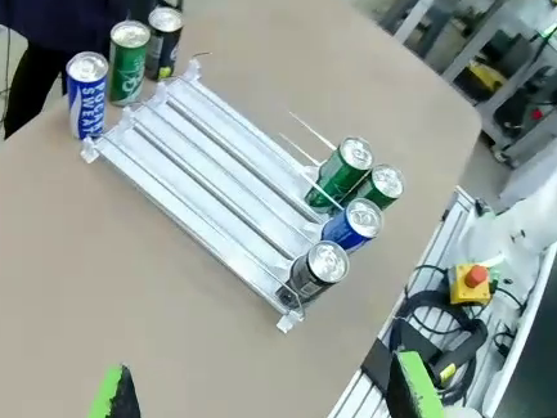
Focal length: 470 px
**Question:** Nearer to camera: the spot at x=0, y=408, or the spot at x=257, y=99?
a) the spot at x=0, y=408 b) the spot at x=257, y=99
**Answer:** a)

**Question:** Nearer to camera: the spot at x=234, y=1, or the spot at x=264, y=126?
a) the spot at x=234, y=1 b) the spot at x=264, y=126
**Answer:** b)

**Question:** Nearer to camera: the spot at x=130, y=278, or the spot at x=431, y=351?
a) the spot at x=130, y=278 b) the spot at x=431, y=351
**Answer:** a)

